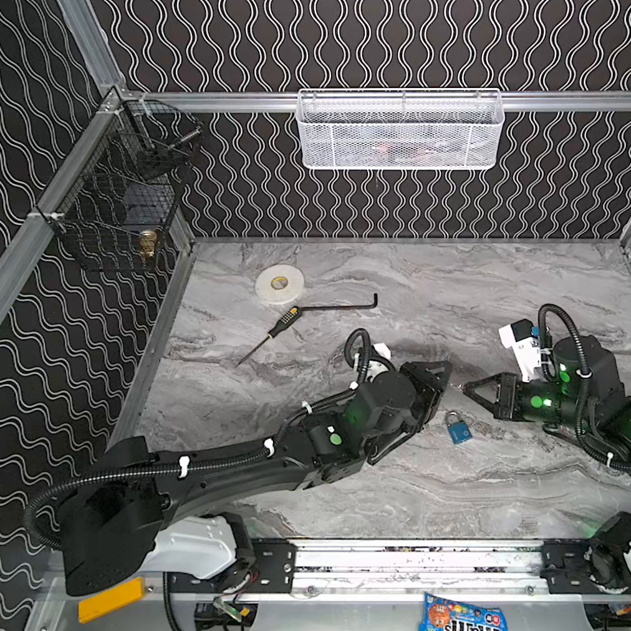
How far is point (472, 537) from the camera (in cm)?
79.2
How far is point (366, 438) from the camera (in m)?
0.575
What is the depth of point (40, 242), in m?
0.695
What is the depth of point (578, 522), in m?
0.805
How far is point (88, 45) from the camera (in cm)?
84.3
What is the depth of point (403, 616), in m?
0.721
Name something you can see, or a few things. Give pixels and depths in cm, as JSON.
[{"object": "aluminium base rail", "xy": [392, 569], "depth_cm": 76.9}, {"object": "black wire basket", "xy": [116, 206], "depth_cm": 95.1}, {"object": "M&M's candy bag", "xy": [443, 620], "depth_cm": 70.2}, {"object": "brass item in basket", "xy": [148, 236], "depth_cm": 82.5}, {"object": "white tape roll", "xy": [280, 284], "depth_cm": 113.2}, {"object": "white wire mesh basket", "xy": [404, 129], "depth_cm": 61.4}]
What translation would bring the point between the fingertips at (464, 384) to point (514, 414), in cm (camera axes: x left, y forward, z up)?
-5.3, -9.1, -2.3
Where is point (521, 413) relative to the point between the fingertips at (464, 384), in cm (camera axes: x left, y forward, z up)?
-6.6, -8.2, -2.4
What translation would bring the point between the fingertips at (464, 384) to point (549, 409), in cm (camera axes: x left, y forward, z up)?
-9.4, -11.0, -1.1
